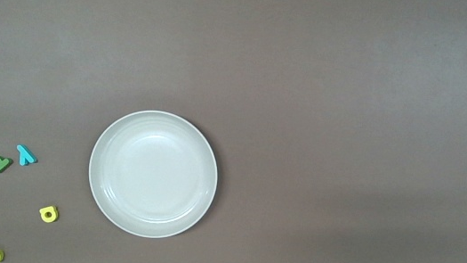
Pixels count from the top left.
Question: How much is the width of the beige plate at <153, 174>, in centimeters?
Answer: 19.8

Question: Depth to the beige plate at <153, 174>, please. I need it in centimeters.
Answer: 54.9

